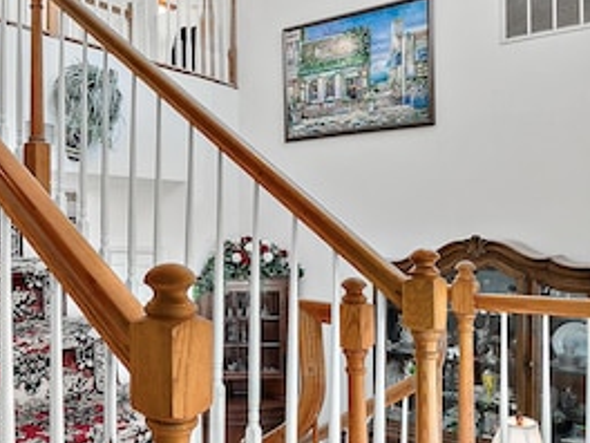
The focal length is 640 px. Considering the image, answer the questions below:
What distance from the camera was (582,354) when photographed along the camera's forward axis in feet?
10.8

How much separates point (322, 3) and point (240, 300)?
211cm

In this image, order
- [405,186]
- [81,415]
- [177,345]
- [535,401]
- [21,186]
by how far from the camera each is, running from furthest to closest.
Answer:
1. [405,186]
2. [535,401]
3. [81,415]
4. [21,186]
5. [177,345]

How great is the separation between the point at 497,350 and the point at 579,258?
0.65 metres

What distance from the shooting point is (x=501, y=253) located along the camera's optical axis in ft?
11.4

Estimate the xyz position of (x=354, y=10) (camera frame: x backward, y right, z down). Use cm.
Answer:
(-438, 34, -138)

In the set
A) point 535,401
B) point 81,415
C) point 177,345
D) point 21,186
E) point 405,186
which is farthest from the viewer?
point 405,186

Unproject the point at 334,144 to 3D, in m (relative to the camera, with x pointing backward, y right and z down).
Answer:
(-4.45, 0.22, -0.51)

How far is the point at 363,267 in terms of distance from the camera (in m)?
1.60

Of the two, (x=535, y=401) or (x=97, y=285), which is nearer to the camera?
(x=97, y=285)

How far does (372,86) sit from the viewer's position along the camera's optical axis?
430cm

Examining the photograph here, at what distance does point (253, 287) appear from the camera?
1688 millimetres

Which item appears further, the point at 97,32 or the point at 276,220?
the point at 276,220

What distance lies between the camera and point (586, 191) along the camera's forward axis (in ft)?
12.0

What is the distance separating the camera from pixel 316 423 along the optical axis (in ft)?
6.22

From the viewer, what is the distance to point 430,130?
4.12 metres

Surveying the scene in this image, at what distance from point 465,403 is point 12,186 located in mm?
1695

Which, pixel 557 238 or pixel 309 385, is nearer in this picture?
pixel 309 385

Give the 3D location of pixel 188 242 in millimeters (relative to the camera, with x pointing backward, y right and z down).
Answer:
(-1784, -310, 61)

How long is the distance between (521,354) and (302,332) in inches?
69.2

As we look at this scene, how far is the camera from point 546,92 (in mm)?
3789

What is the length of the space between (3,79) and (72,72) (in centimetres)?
133

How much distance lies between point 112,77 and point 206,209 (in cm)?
142
